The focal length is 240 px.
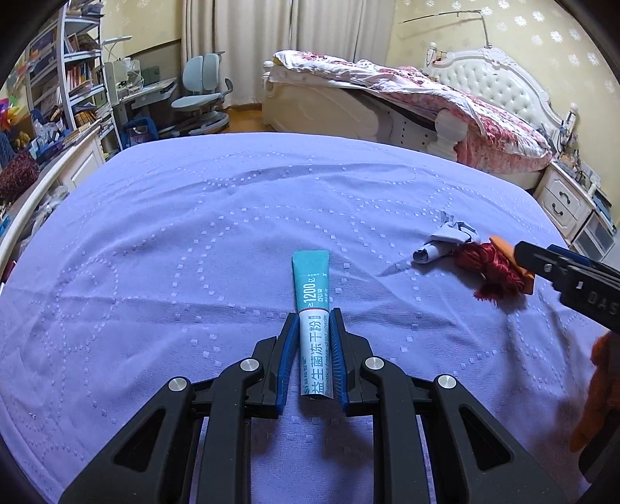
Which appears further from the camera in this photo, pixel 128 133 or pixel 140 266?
pixel 128 133

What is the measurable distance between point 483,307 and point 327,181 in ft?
0.59

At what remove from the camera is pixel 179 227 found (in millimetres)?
171

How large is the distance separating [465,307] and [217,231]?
19.1cm

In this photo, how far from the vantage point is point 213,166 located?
0.24 meters

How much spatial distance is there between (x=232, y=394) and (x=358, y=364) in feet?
0.15

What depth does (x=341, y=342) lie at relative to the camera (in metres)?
0.09

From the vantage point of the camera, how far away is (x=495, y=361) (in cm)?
11.3

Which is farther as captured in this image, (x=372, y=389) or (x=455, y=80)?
(x=455, y=80)

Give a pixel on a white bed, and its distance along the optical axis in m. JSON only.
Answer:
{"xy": [445, 101], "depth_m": 0.420}

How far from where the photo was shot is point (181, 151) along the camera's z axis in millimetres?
269

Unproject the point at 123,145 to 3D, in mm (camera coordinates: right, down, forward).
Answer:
(-1408, -862, 1200)

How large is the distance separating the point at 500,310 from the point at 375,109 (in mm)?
818

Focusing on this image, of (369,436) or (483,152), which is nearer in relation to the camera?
(369,436)

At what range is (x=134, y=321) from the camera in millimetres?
116

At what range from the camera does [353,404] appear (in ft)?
0.20

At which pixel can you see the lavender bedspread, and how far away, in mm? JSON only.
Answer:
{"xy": [193, 240], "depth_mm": 163}

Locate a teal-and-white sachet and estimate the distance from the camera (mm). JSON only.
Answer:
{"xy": [313, 310], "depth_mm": 122}

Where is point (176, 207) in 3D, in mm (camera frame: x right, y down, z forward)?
(-124, -49, 189)

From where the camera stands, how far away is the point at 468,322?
132 mm
